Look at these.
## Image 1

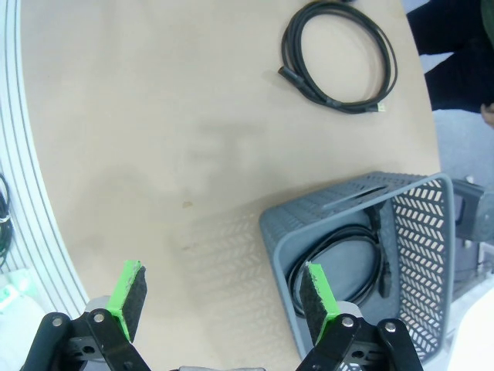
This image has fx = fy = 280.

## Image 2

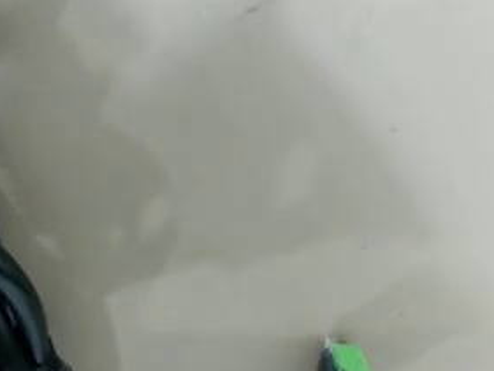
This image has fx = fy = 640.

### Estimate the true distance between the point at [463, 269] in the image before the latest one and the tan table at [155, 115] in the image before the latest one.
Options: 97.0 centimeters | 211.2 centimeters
211.2 centimeters

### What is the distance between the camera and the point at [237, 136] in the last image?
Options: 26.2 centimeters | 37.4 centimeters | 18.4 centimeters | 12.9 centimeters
12.9 centimeters

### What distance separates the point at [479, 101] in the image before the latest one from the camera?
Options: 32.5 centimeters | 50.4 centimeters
50.4 centimeters

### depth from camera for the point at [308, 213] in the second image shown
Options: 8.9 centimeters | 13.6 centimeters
13.6 centimeters

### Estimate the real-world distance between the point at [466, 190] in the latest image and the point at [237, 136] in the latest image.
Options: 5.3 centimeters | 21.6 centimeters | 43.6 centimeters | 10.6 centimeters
5.3 centimeters

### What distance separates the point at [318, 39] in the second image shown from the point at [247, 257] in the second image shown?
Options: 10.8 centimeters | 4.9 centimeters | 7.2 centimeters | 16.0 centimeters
4.9 centimeters

